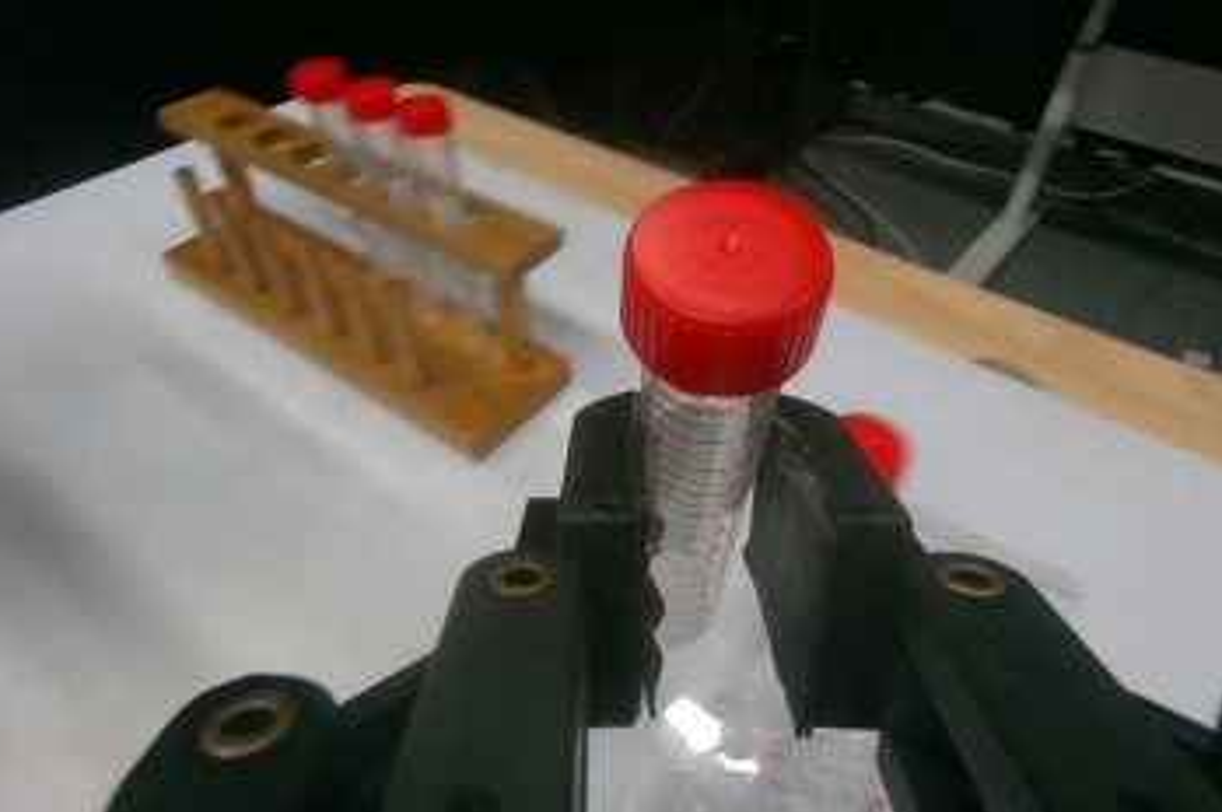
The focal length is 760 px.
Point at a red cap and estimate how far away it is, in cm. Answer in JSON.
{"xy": [726, 271], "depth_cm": 6.1}
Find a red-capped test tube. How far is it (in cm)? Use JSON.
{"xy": [421, 106], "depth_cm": 28.7}
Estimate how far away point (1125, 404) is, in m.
0.40
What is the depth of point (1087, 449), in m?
0.35
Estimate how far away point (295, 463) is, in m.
0.34
